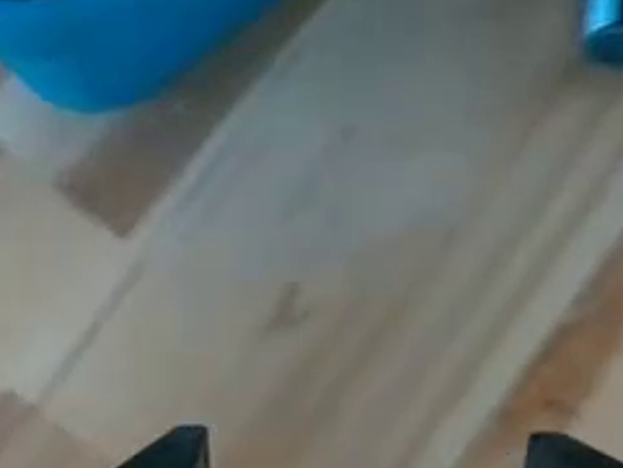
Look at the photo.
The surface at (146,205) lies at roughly 189 millimeters from the camera.
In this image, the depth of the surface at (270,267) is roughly 188 millimeters.
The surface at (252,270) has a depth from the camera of 187 millimeters.
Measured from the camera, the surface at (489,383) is 186 millimeters away.
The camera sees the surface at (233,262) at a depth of 188 millimeters.
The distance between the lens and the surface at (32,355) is 179 millimeters.
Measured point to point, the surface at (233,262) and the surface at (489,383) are 64 millimeters apart.
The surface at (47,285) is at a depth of 183 millimeters.
